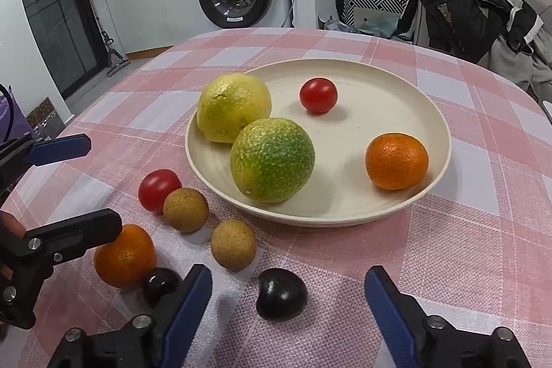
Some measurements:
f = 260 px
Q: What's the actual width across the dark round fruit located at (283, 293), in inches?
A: Approx. 0.9 inches.
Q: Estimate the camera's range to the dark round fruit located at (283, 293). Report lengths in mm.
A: Approx. 113 millimeters.
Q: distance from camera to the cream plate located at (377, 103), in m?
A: Approx. 0.217 meters.
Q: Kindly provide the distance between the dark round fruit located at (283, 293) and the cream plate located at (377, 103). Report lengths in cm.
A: Approx. 19.1 centimeters.
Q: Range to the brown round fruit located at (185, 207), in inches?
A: Approx. 5.7 inches.
